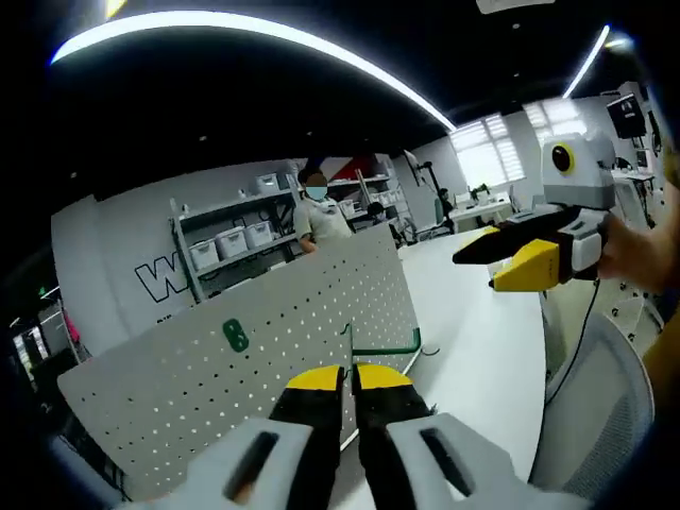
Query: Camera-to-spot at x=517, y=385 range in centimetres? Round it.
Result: 30 centimeters.
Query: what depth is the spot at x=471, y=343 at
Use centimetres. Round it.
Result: 50 centimeters.
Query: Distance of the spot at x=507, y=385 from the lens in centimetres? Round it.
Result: 31 centimeters.
